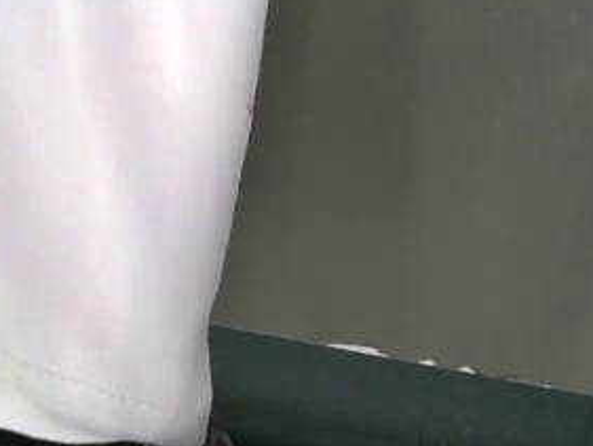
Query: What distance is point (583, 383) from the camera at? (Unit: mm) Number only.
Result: 185
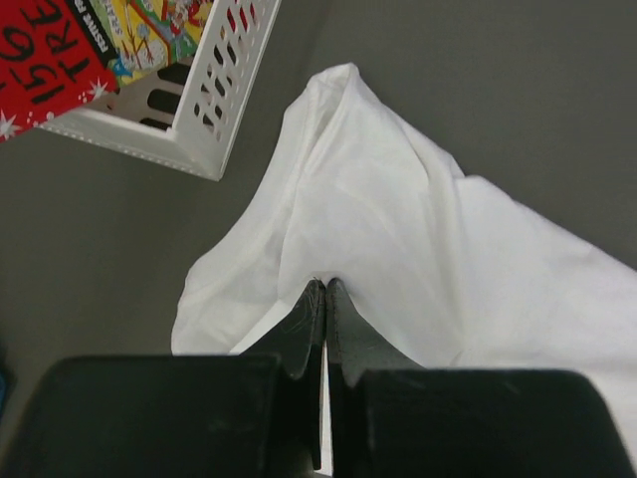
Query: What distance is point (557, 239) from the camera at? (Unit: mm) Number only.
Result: 271
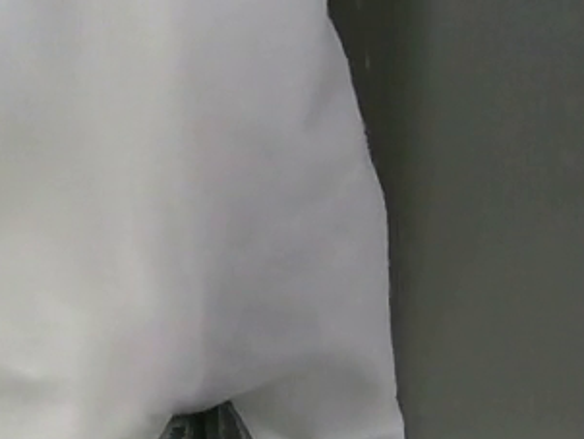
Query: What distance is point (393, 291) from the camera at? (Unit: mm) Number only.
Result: 126
